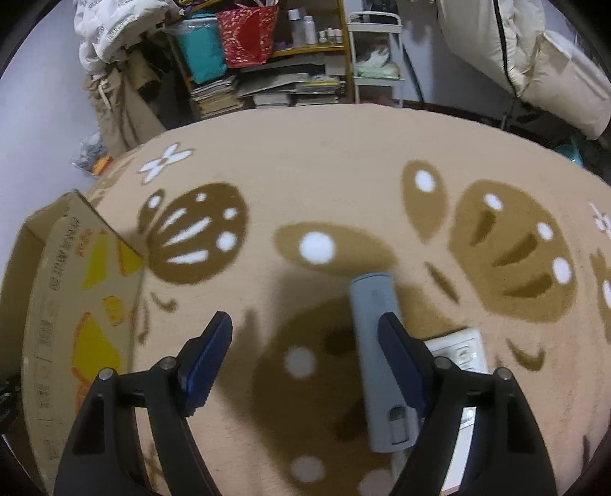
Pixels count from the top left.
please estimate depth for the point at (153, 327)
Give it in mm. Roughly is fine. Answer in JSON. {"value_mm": 162}
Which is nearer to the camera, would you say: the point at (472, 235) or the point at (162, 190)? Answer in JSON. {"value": "point at (472, 235)"}
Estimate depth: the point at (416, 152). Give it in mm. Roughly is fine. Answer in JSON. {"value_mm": 221}
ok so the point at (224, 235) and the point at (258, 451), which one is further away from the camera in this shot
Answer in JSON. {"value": "point at (224, 235)"}
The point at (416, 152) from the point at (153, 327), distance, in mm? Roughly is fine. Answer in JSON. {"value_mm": 310}
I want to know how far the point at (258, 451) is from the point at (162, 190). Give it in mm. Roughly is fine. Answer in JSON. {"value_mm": 286}
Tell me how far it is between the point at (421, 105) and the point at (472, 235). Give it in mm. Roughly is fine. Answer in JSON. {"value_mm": 1210}
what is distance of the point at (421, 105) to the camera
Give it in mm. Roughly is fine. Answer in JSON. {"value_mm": 958}
